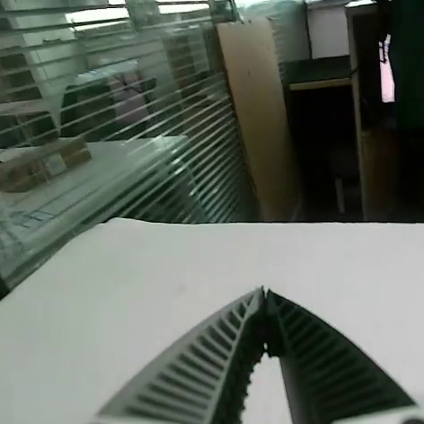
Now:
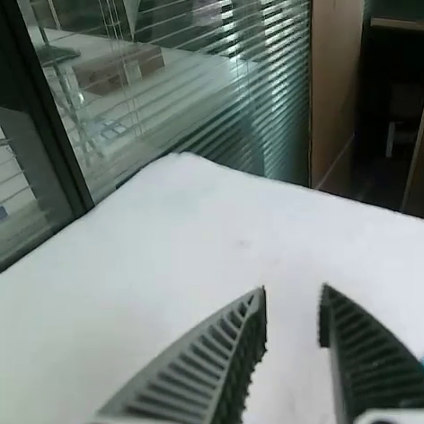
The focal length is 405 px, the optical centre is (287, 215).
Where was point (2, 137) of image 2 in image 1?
out of view
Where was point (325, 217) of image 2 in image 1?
[275, 243]
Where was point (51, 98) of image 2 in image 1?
out of view
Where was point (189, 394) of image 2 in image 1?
on the gripper
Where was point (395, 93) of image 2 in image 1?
[336, 150]
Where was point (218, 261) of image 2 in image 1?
[158, 313]
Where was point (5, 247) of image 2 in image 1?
out of view
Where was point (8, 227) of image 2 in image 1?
out of view
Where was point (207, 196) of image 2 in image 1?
[142, 252]
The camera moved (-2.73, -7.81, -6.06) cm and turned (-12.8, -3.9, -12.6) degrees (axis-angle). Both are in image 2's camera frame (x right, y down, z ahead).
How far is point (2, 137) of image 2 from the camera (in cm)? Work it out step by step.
Same point in image 1: out of view, so can't triangulate
Estimated depth ≈ 45.4 cm
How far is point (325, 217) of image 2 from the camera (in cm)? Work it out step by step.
Same point in image 1: (275, 243)
Lens distortion: small
With the camera's turn undone = (275, 243) rotated by (12.8, 3.9, 12.6) degrees = (307, 152)
Parallax in y = 152 - 217 = -65 px
Pixels from centre = 152 - 215 = -63 px
Depth = (focal length × move down - pixels from centre × move ahead) / parallax = (405 × (-7.81) - (-63) × (-6.06)) / (-65) = (-3163.05 - 381.78) / (-65) = -3544.83 / (-65) = 54.5 cm
